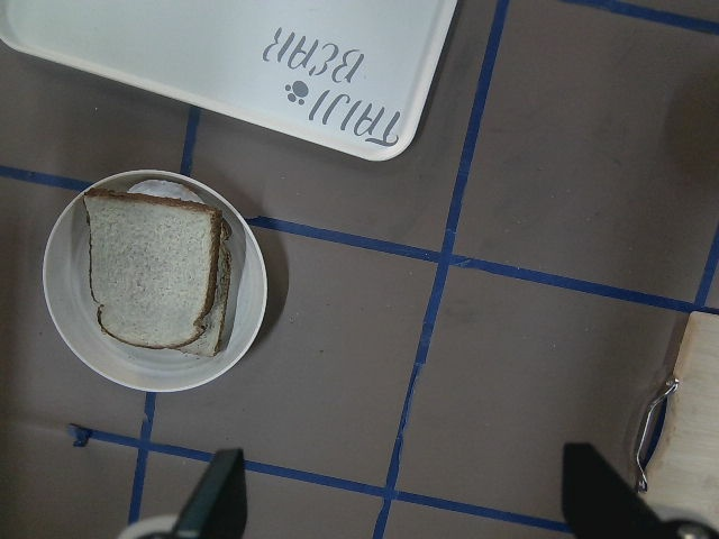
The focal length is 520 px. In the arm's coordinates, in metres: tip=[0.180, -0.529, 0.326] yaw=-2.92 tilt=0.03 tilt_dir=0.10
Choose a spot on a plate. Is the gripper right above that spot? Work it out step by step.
Plate: pixel (67, 327)
Where the gripper would land: (386, 300)
Gap right in the image: about -0.291 m
Gap up in the image: about -0.017 m
Image right, in the arm's axes = (cos(yaw), sin(yaw)) = (cos(-2.92), sin(-2.92)) = (-0.976, -0.220)
Image up, in the arm's axes = (-sin(yaw), cos(yaw)) = (0.220, -0.976)
Move = gap right * image right + gap up * image up = -0.291 * (-0.976, -0.220) + (-0.017) * (0.220, -0.976) = (0.280, 0.081) m
New position = tip + move = (0.180, -0.529) + (0.280, 0.081) = (0.460, -0.448) m
Distance to move = sqrt(0.280^2 + 0.081^2) = 0.291 m
Lined up (within 0.02 m)? 0.291 >= 0.02, so no
